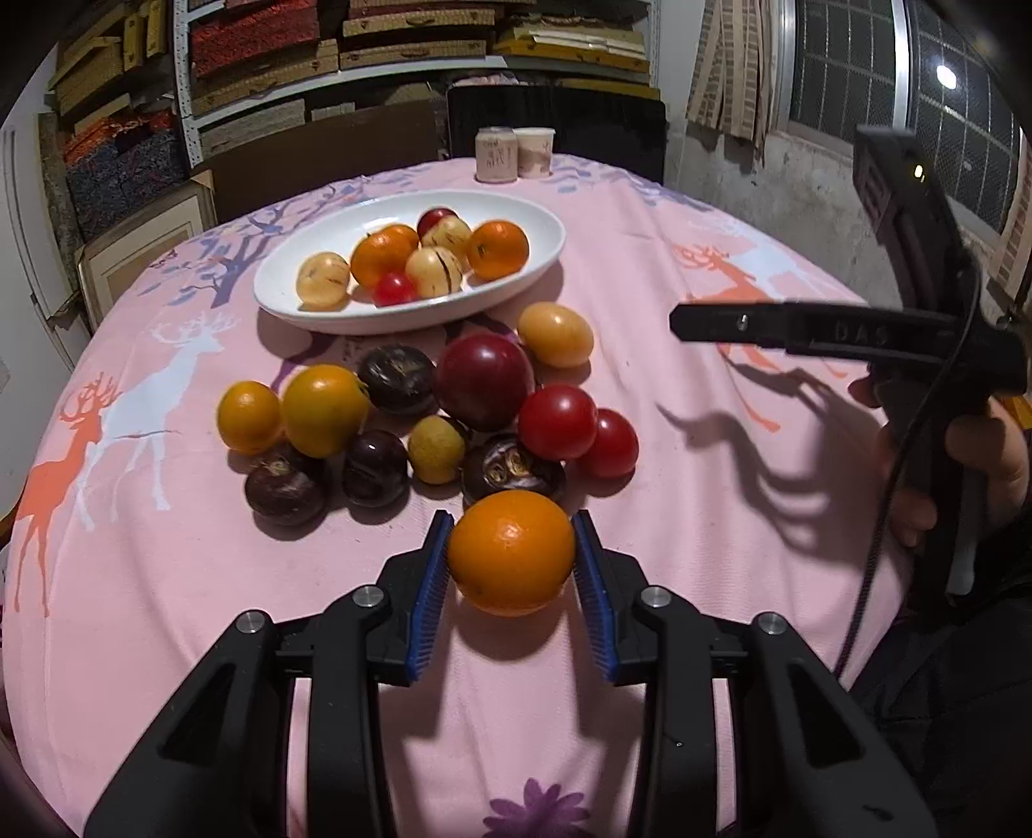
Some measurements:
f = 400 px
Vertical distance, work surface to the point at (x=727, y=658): 6.5 centimetres
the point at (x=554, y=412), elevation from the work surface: 4.0 centimetres
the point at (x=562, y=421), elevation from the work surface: 3.9 centimetres
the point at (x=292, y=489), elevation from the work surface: 1.6 centimetres
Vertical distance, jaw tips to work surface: 2.0 centimetres
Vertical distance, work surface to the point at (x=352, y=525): 0.0 centimetres
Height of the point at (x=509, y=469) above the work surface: 1.8 centimetres
